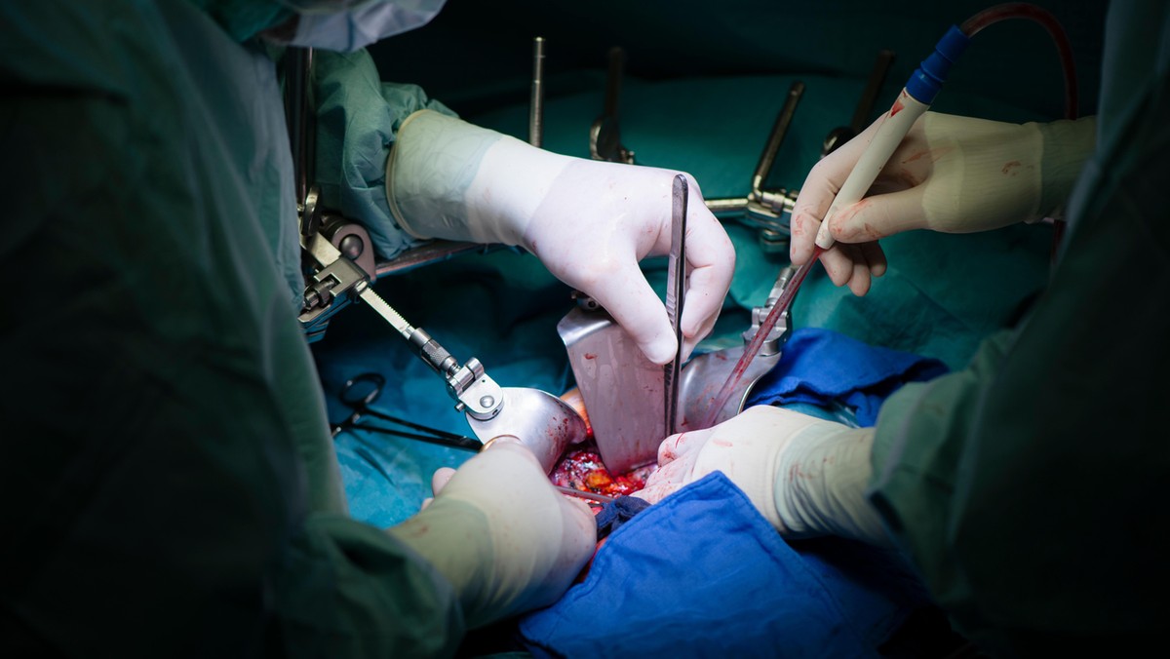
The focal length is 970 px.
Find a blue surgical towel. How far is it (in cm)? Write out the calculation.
Pixel: (838, 372)
Endpoints: (757, 382), (947, 370)
Size in pixels = √((947 - 757)² + (382 - 370)²) = 190 px
True size ≈ 12.6 cm
Distance from the camera = focal length × true size / size in pixels = 970 × 12.6 / 190 = 64.3 cm
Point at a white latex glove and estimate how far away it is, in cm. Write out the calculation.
Pixel: (562, 220)
Endpoints: (393, 147), (725, 290)
Size in pixels = √((725 - 393)² + (290 - 147)²) = 361 px
True size ≈ 23.4 cm
Distance from the camera = focal length × true size / size in pixels = 970 × 23.4 / 361 = 62.9 cm
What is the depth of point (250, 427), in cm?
36.0
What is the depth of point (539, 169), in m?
0.637
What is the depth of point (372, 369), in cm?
73.2
